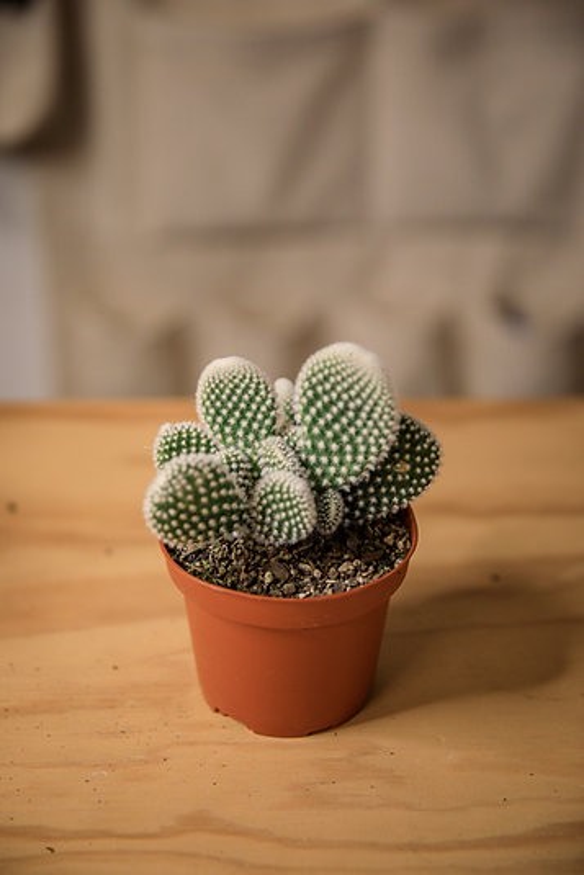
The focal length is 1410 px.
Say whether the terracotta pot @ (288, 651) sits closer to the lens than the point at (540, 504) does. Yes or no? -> yes
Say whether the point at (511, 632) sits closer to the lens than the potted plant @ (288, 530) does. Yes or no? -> no
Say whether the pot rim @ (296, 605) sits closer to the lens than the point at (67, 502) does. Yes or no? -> yes
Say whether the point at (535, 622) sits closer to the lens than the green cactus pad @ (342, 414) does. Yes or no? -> no
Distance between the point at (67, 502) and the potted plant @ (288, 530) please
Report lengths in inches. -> 8.0 in
